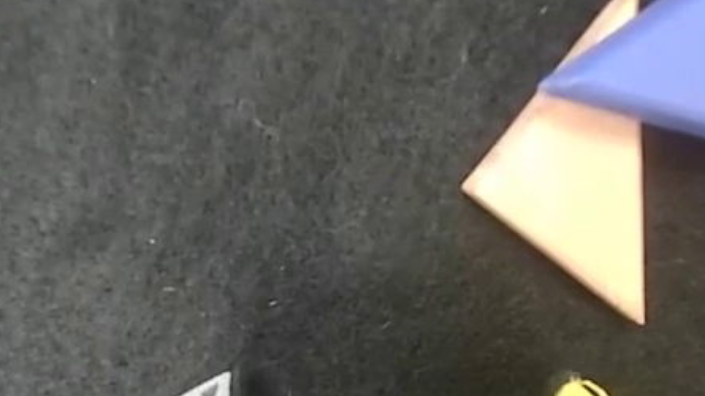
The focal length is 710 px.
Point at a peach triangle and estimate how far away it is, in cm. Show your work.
Location: (571, 194)
Edge pixels: (551, 255), (639, 142)
Size in pixels = √((639 - 551)² + (255 - 142)²) = 143 px
True size ≈ 2.1 cm
Depth = focal length × true size / size in pixels = 710 × 2.1 / 143 = 10.4 cm
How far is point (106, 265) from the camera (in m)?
0.123
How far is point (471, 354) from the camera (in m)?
0.126
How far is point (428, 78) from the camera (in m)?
0.113
